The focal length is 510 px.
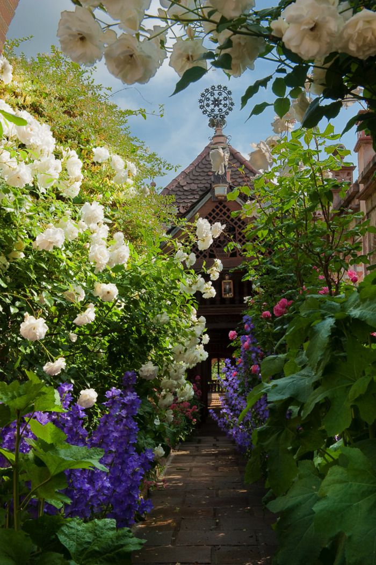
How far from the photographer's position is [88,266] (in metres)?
3.05

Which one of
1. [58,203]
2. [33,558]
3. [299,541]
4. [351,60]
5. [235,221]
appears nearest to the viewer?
[351,60]

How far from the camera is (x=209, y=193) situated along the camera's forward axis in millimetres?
9930

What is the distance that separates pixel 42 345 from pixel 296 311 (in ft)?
4.80

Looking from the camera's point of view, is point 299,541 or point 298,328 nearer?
point 299,541

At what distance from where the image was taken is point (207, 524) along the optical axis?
4.02 meters

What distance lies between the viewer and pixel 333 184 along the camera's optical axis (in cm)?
330

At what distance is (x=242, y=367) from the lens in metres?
6.07

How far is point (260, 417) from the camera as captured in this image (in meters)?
5.00

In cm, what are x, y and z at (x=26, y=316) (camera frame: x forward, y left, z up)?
(237, 75, -16)

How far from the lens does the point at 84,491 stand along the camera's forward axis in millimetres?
2262

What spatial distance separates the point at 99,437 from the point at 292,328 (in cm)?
163

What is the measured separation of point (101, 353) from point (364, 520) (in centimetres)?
274

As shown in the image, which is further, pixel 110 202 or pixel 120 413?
pixel 110 202

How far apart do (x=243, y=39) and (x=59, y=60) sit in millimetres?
4317

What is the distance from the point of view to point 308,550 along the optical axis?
1157mm

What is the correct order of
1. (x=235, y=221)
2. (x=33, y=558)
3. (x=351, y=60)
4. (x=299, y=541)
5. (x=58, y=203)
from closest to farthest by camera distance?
1. (x=351, y=60)
2. (x=299, y=541)
3. (x=33, y=558)
4. (x=58, y=203)
5. (x=235, y=221)

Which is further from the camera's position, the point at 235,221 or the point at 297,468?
the point at 235,221

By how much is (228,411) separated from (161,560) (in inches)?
155

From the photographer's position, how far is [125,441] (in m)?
2.79

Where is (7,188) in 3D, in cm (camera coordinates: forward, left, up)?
(239, 85, 44)

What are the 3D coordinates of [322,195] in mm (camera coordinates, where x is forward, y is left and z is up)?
(3195, -843, 543)

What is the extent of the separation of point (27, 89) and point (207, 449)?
6.04 meters
